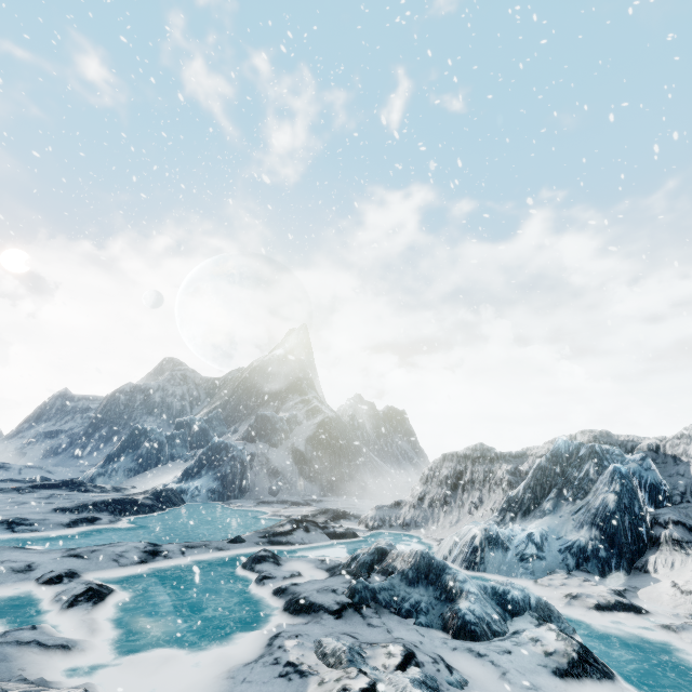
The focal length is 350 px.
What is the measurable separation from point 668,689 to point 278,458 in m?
38.3

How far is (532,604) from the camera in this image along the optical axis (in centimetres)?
752

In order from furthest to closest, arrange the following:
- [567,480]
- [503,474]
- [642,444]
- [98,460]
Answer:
[98,460]
[503,474]
[642,444]
[567,480]

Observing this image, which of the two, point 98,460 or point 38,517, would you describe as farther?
point 98,460

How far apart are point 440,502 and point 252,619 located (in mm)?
15697

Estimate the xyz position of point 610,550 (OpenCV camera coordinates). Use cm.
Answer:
(918, 712, 1202)

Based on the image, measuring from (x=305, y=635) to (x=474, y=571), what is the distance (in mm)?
7706

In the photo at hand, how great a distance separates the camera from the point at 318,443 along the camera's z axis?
145ft

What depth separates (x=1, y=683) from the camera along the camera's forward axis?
14.1 feet

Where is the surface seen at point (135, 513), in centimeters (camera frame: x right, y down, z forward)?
(-1291, 1025, 2123)

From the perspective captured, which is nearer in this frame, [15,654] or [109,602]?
[15,654]

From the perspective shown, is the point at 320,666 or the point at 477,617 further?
the point at 477,617

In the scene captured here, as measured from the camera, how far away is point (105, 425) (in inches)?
3147

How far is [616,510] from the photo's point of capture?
512 inches

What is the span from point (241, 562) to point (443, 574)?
23.5 feet

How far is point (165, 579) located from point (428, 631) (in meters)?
7.63

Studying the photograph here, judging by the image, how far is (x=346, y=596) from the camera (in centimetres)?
775

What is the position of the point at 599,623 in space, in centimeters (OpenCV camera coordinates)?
(590, 645, 805)

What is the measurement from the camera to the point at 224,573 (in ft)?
36.7

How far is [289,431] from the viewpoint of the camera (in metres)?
46.4

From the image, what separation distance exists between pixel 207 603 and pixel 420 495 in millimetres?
15882

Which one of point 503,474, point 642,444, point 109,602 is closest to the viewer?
point 109,602

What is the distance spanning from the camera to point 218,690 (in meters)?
4.82
